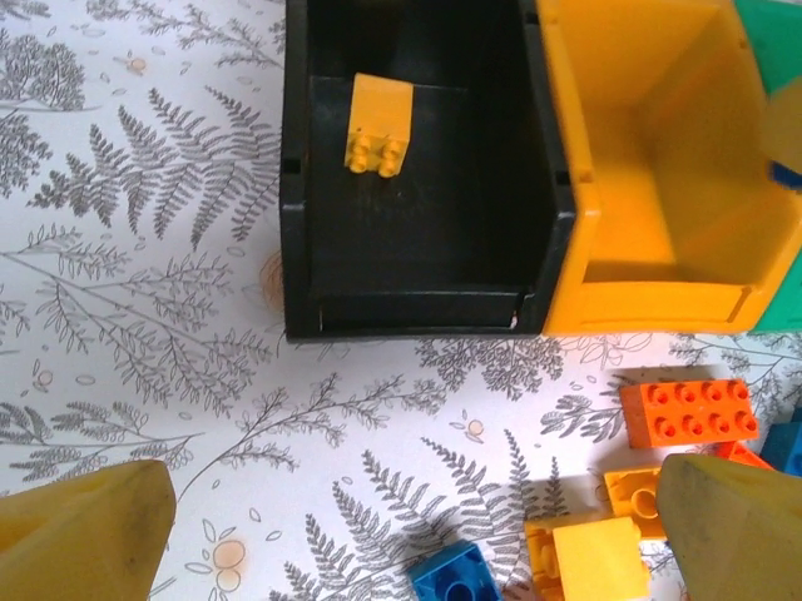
Query: Would the left-right distance between the orange brick at x=683, y=412 and the yellow-orange lego at x=380, y=124 start shrinking if the orange brick at x=683, y=412 rolled toward the left of the picture?
Result: yes
Query: Gust hitting the orange brick at x=683, y=412 on its centre-facing side: would it move right or left in the photo?
Result: right
